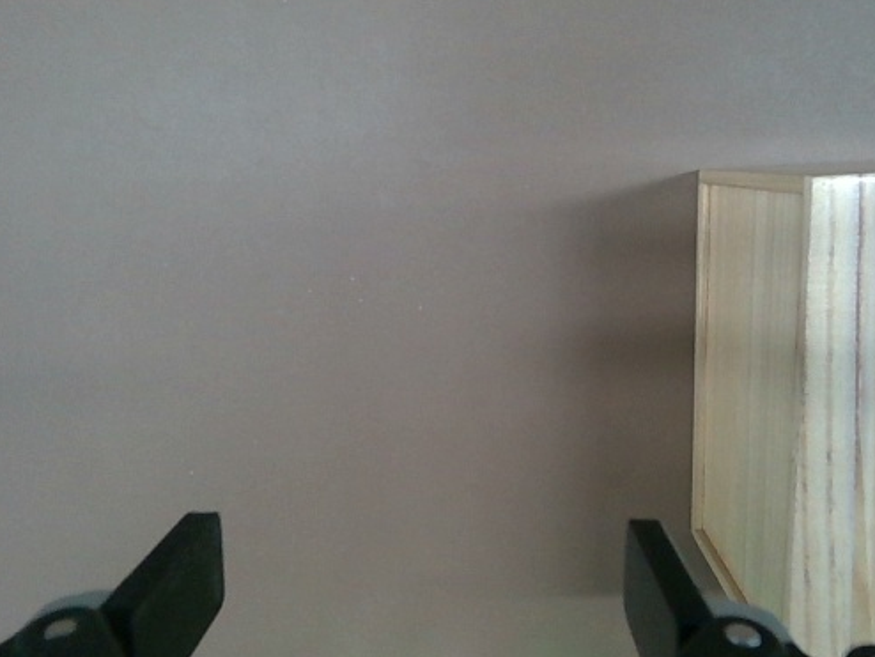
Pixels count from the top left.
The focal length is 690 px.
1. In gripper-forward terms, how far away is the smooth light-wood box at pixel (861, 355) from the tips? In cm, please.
~24.3 cm
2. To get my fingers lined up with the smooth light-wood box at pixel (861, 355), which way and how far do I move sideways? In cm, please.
24.4 cm to the right
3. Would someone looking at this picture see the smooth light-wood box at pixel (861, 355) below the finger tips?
no
